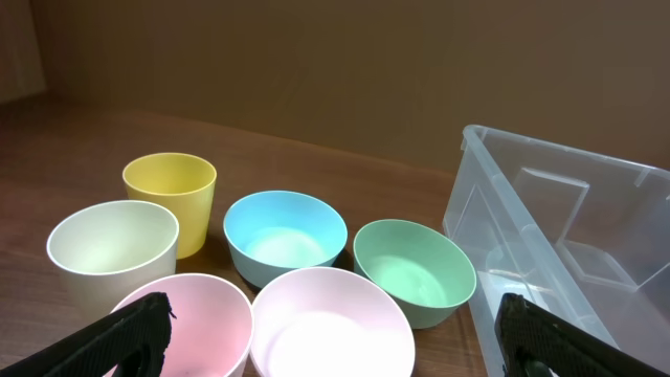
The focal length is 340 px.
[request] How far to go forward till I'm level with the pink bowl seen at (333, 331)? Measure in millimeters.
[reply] 130 millimeters more.
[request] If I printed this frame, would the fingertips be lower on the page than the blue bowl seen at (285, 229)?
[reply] Yes.
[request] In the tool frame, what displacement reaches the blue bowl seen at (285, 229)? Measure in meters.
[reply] In the end effector's own frame, reaching the blue bowl seen at (285, 229) takes a move of 0.058 meters to the left, 0.140 meters down and 0.257 meters forward.
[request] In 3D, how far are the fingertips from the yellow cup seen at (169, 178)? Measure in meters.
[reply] 0.293 meters from the fingertips.
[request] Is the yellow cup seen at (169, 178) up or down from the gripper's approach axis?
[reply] For pointing at the yellow cup seen at (169, 178), the required vertical shift in the gripper frame is down.
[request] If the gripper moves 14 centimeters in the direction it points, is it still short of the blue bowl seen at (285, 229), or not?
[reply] Yes
